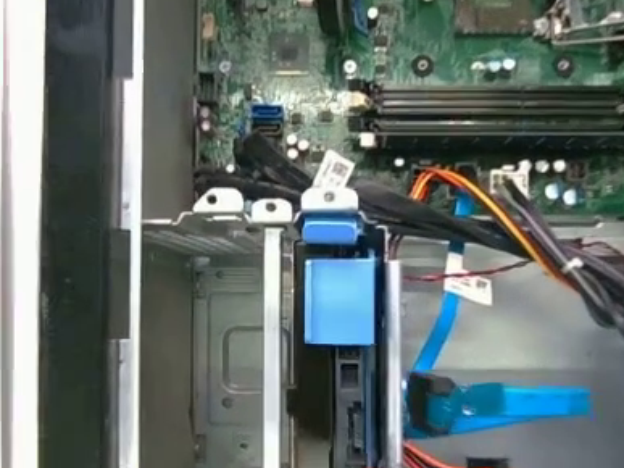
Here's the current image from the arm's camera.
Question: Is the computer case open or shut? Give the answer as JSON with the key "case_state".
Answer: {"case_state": "open"}

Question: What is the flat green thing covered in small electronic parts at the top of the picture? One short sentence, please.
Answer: It is a computer circuit board, likely the motherboard.

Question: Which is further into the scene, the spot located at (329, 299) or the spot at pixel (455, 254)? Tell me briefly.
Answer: The spot at pixel (455, 254) is the farther one.

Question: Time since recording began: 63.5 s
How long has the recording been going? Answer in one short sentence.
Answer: The recording has been going for 63.5 s.

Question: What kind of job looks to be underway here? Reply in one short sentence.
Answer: Someone or something appears to be working on the inside of a computer.

